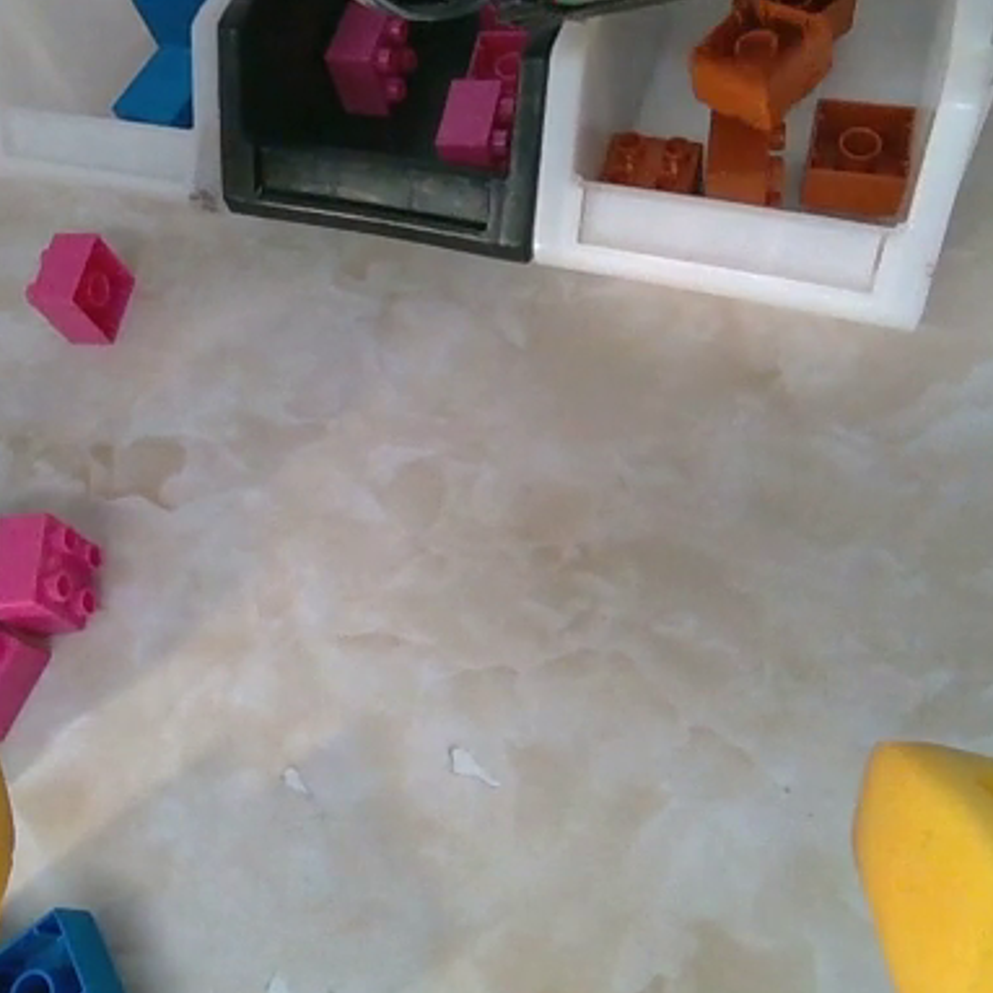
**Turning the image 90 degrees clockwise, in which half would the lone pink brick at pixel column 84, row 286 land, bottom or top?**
Top.

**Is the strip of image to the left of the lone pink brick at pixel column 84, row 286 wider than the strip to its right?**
No.

